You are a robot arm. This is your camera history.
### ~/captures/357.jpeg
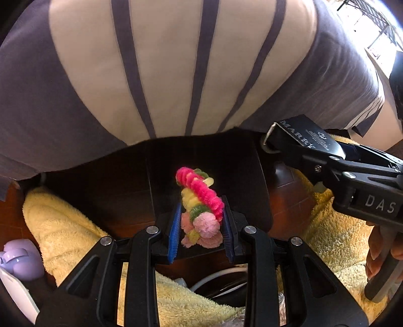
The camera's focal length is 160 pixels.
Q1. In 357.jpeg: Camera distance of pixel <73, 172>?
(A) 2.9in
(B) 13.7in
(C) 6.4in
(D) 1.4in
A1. B

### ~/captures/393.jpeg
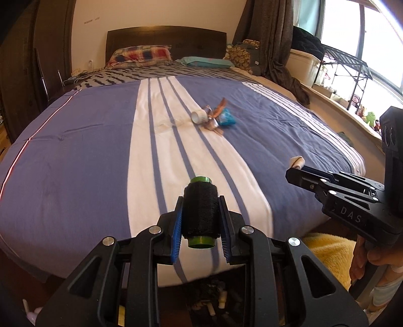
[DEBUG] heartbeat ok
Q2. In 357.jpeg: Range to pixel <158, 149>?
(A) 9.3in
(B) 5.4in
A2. A

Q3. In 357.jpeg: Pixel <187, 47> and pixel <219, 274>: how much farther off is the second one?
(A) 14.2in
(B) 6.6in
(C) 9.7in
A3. C

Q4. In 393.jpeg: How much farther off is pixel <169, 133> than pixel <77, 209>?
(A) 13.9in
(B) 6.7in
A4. B

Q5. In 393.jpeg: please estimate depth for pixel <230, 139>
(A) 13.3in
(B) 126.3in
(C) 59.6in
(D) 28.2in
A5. A

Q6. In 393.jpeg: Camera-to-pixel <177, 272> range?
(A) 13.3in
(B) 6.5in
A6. B

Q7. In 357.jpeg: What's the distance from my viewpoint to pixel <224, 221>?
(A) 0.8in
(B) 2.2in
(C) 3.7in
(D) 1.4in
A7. C

